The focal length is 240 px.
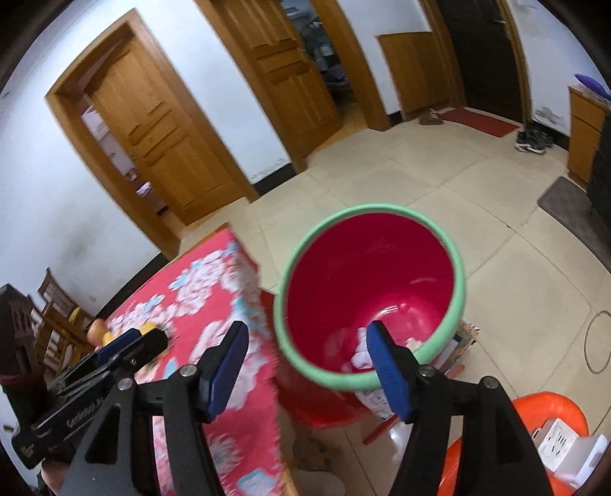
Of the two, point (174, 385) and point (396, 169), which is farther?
point (396, 169)

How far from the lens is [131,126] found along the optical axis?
52.25 inches

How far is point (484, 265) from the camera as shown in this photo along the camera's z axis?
69.9cm

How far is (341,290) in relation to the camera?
42.5 centimetres

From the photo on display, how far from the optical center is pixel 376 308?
47.4 centimetres

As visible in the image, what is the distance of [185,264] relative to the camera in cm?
44.5

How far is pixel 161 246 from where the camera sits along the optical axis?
1745 millimetres

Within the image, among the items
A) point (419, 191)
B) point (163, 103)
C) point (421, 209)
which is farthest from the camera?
point (163, 103)

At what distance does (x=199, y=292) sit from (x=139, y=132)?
2020mm

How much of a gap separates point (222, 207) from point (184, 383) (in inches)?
85.66

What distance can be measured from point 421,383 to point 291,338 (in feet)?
0.748

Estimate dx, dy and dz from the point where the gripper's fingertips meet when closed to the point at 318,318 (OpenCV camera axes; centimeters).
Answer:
(2.0, 5.6, 27.1)

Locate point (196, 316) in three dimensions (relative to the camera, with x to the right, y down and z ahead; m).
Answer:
(-0.167, 0.077, 0.322)

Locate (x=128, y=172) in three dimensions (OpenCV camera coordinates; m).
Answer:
(-2.935, -1.540, 2.819)

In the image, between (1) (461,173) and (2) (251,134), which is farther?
(2) (251,134)

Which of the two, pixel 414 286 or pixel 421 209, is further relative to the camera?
pixel 421 209

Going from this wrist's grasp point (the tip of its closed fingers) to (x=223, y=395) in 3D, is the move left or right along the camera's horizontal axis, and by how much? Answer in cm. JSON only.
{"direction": "left", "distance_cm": 3.3}

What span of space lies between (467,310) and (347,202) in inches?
34.70

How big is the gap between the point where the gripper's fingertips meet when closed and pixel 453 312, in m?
0.144

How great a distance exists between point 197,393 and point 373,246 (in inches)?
13.54

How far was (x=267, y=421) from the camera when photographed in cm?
18.1

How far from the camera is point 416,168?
1.245 m

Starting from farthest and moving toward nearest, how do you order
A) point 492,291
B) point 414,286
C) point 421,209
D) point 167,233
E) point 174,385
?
point 167,233, point 421,209, point 492,291, point 414,286, point 174,385

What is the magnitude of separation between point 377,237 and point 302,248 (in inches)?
4.68

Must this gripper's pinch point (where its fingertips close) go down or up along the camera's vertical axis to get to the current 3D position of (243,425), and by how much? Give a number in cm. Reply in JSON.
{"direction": "down", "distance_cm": 12.1}

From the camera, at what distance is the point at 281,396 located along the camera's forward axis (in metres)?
0.249

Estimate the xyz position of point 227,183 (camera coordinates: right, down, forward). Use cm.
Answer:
(-67.5, -70.4, 185.7)
